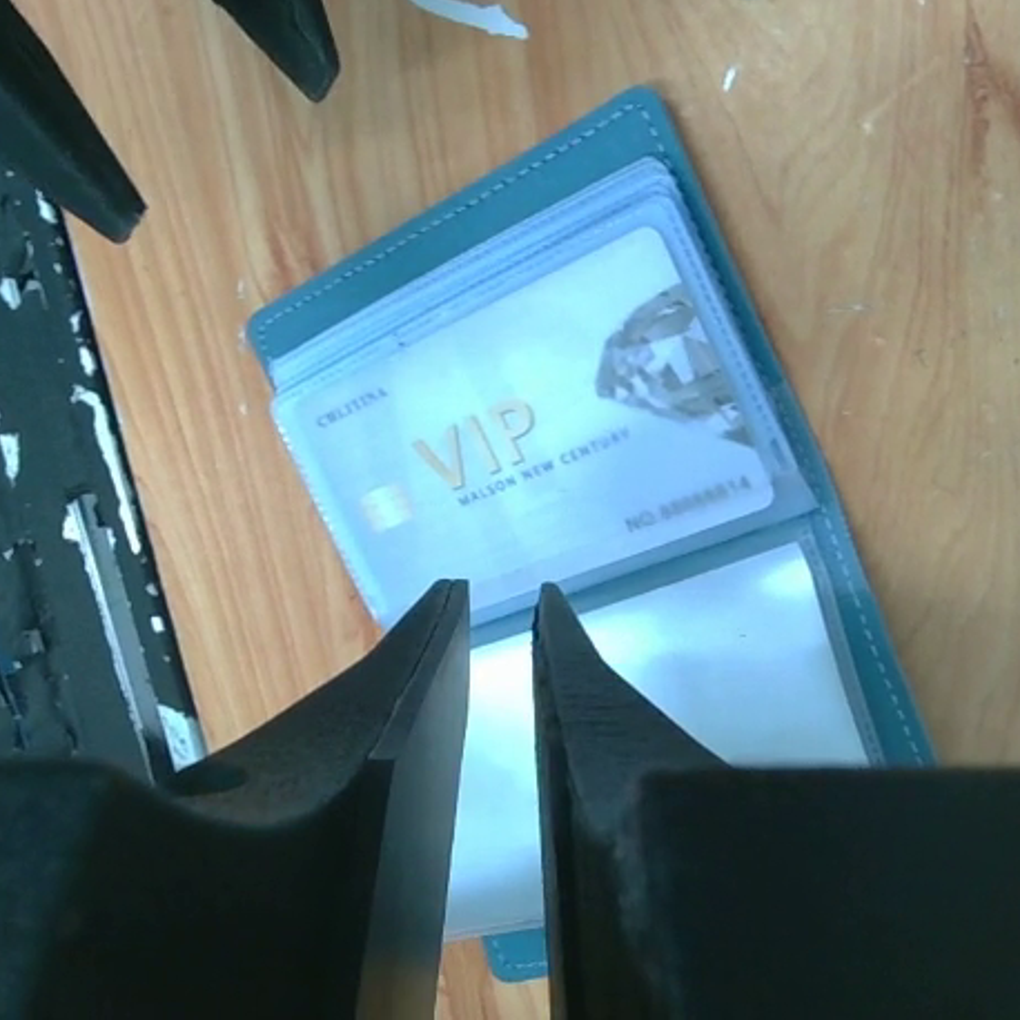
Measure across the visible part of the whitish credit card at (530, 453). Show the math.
Physical size ≈ 5.4 cm
Edges: (466, 316), (585, 570)
Apparent size = √((585 - 466)² + (570 - 316)²) = 280 px
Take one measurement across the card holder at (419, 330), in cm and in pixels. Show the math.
Physical size ≈ 9.7 cm
Edges: (372, 609), (816, 447)
Apparent size = √((816 - 372)² + (609 - 447)²) = 473 px
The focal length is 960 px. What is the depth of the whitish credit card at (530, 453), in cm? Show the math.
Depth = focal length · physical size / apparent size = 960 · 5.4 / 280 = 18.5 cm
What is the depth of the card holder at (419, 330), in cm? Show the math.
Depth = focal length · physical size / apparent size = 960 · 9.7 / 473 = 19.7 cm
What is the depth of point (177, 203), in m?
0.217
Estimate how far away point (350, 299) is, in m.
0.199
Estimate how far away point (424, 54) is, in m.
0.187
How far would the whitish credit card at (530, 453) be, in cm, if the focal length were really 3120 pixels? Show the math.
Depth = focal length · physical size / apparent size = 3120 · 5.4 / 280 = 60.2 cm
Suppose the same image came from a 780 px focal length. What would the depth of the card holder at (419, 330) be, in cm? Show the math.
Depth = focal length · physical size / apparent size = 780 · 9.7 / 473 = 16.0 cm
